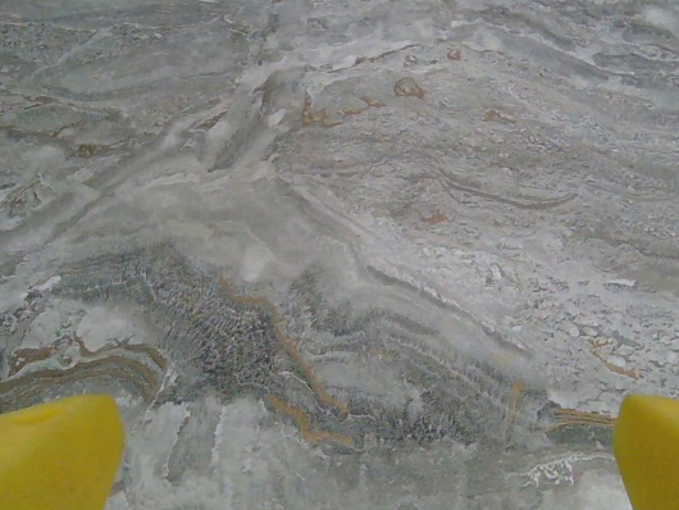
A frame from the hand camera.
The point at (x=369, y=221) or the point at (x=545, y=77), farther from camera? -> the point at (x=545, y=77)
What is the range offset of the point at (x=150, y=251) behind the point at (x=616, y=486)? Measure in centimeters. -> 4.9 centimeters
Now find how far the point at (x=269, y=259) is from the point at (x=150, y=251). Measure in centimeters. -> 4.3 centimeters
Is the point at (x=267, y=447) nearer the camera than the point at (x=269, y=259), or is it the reverse? -> the point at (x=267, y=447)
What's the depth of the point at (x=21, y=364) in this frame? Measure in centimeters. -> 15.8 centimeters
Give an estimate of the distance between the point at (x=267, y=447) and the point at (x=369, y=221). Measure in centimeters. -> 8.4 centimeters
